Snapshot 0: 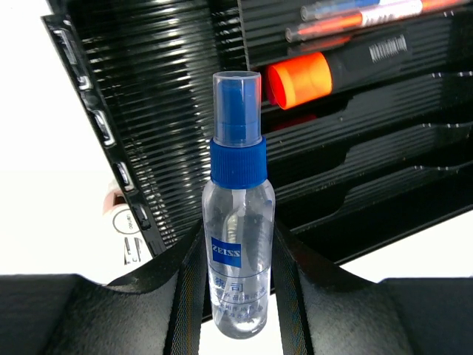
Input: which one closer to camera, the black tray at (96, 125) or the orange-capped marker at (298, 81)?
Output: The black tray is nearer the lens.
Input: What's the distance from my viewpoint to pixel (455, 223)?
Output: Looks like 379mm.
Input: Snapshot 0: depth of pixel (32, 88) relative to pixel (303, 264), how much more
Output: 77mm farther.
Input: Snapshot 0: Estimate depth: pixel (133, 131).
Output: It's 176mm away.
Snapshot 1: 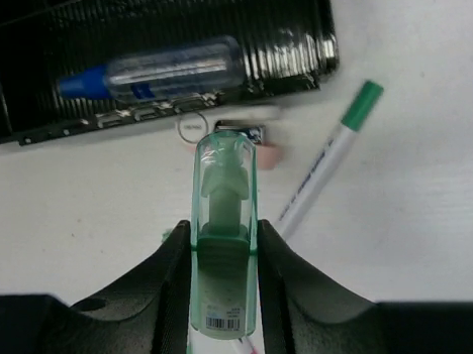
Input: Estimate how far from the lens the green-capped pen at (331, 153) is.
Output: Estimated at 256mm.
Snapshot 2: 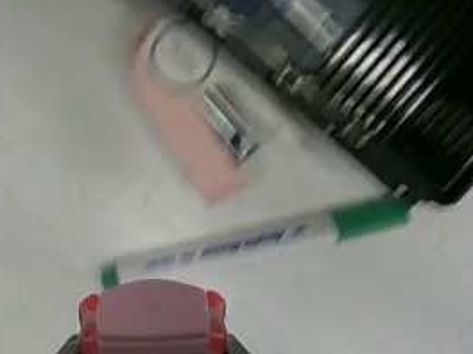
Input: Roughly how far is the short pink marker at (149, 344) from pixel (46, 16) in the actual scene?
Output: I'd say 156mm.
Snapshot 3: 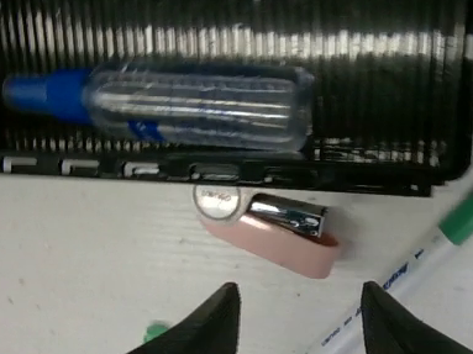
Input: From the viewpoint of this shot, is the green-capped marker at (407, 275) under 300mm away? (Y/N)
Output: Y
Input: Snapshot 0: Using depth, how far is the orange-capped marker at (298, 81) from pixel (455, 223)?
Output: I'd say 345mm.
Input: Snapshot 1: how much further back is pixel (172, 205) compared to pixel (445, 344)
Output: 266mm farther.
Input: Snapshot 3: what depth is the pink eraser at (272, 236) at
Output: 197mm or so.
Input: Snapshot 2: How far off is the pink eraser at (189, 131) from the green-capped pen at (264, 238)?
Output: Estimated: 63mm.
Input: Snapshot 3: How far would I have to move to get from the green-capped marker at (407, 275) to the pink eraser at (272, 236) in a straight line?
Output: Somewhere around 60mm.
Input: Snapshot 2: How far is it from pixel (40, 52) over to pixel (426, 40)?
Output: approx 134mm
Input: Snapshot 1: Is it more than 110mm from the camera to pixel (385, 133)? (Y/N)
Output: Y
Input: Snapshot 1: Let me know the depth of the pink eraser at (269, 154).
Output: It's roughly 250mm from the lens.
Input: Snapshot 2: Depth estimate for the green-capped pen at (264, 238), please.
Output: Around 278mm.
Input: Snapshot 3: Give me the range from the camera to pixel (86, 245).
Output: It's roughly 259mm from the lens.
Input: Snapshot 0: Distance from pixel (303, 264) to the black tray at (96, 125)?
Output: Somewhere around 112mm.
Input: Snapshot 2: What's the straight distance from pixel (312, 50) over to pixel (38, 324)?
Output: Just about 147mm.
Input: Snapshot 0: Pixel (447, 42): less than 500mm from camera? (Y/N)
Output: Y
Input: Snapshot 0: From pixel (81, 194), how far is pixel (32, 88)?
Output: 72mm
